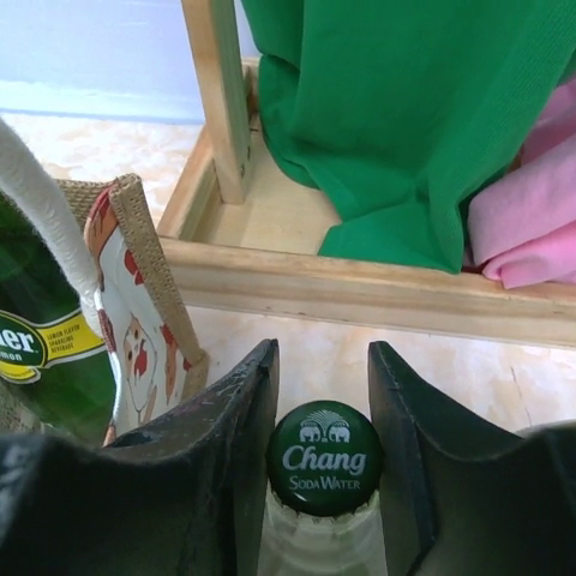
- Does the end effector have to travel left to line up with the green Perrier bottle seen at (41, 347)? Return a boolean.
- True
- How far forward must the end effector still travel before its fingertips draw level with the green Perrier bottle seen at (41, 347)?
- 0.016 m.
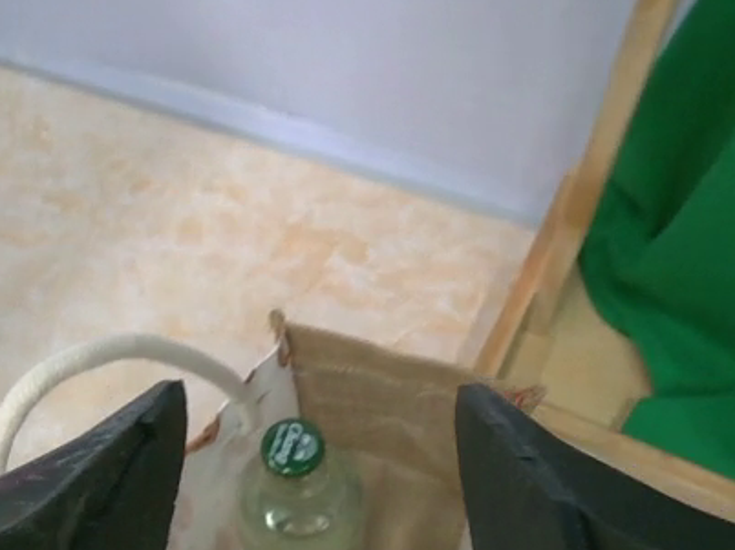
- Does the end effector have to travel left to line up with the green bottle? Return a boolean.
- True
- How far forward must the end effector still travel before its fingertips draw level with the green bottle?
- 0.058 m.
